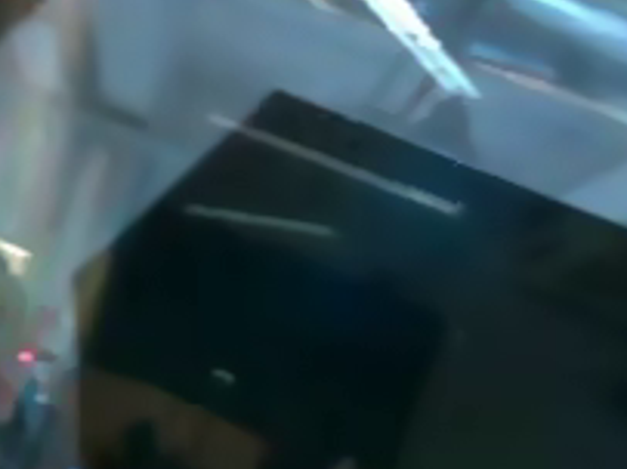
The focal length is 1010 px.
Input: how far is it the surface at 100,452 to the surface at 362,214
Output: approx. 292 millimeters
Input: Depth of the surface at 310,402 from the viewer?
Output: approx. 808 millimeters
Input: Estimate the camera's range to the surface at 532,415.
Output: approx. 845 millimeters
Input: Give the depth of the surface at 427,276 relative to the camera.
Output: approx. 855 millimeters
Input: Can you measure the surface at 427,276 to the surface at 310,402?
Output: approx. 146 millimeters
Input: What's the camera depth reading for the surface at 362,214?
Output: approx. 856 millimeters
